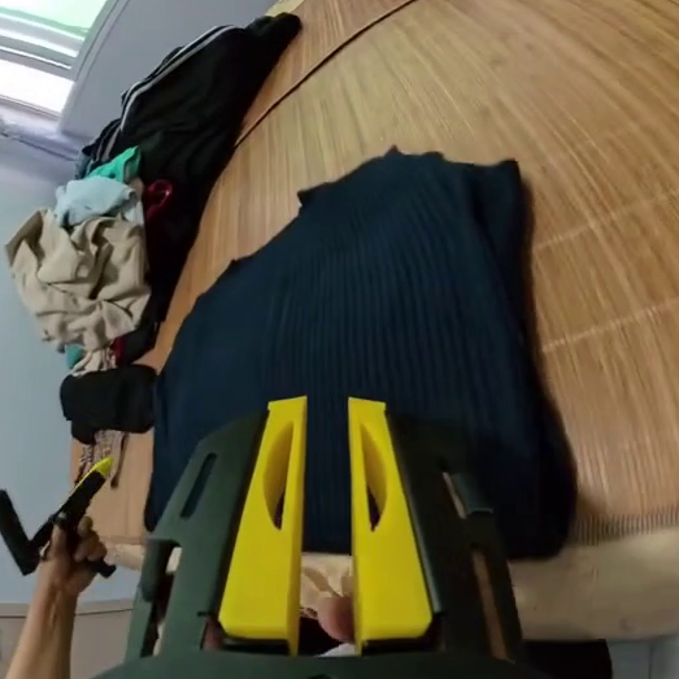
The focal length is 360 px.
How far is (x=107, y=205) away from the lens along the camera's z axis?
2.000 ft

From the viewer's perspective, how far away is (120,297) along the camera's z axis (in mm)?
682

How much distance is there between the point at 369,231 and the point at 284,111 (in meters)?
0.42

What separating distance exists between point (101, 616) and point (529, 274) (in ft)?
7.34

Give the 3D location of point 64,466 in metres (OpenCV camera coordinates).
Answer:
(-1.476, 0.600, 1.501)

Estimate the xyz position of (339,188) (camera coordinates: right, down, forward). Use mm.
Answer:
(1, -156, 364)

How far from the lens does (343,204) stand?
35.7 centimetres

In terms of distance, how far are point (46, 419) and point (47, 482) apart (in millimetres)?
339

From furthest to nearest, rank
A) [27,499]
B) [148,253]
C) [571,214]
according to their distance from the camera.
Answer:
[27,499]
[148,253]
[571,214]

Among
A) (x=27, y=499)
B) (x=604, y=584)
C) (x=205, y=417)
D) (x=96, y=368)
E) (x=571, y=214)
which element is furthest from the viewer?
(x=27, y=499)

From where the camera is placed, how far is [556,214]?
8.44 inches

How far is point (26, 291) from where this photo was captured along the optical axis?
2.273ft

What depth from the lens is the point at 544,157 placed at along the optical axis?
232 millimetres

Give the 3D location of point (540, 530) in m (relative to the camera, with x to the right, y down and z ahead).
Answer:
(0.105, 0.091, 0.149)

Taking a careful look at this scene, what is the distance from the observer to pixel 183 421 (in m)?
0.44

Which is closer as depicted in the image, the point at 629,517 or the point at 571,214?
the point at 629,517

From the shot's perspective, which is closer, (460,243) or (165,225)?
(460,243)

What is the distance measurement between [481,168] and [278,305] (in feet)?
0.72

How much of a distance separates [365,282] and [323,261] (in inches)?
2.84

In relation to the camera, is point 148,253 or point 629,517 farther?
point 148,253

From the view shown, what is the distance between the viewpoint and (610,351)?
16.6cm

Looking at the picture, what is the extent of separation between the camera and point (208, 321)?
0.48m

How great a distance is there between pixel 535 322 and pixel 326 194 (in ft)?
0.84
